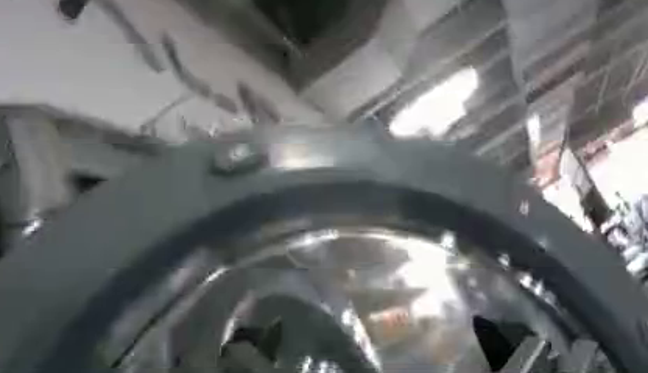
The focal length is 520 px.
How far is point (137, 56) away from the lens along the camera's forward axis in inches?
100.62

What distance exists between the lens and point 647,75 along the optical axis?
6.428m

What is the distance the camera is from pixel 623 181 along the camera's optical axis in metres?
5.722

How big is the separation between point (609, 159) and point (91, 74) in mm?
5675

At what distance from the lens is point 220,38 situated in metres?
3.717

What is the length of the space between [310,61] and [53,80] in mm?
2773

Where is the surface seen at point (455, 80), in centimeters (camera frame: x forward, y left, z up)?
(531.7, -137.8, 109.8)

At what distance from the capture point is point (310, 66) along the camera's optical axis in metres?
4.471

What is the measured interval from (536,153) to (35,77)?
595.0cm

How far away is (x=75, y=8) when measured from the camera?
2.277m

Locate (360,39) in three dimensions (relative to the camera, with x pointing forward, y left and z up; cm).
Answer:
(420.0, -30.6, 118.1)

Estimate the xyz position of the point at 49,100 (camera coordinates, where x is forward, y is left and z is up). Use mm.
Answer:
(1858, 954, 296)

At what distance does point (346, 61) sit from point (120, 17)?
2075mm

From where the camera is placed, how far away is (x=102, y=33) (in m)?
2.390

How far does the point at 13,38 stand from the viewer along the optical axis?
187.8 cm

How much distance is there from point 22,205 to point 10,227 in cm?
2.2

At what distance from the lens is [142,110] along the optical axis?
2.345 m
